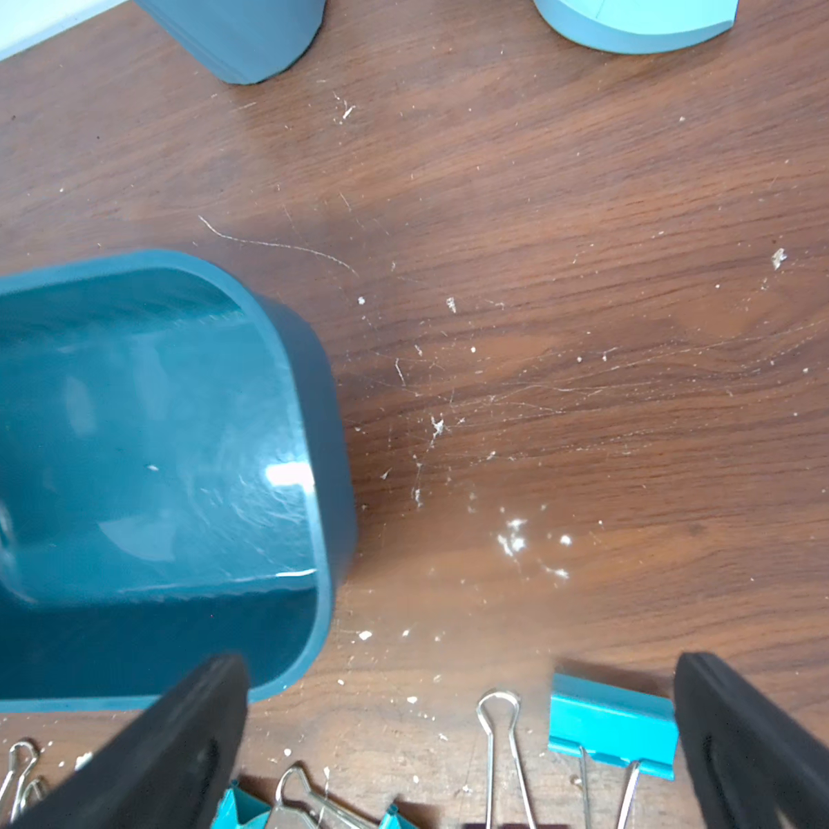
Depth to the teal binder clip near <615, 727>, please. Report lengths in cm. 20.1 cm.
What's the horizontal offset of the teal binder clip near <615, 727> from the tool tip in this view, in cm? Right 7.4 cm.
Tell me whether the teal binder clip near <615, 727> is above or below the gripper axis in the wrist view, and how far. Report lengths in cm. Down 11.4 cm.
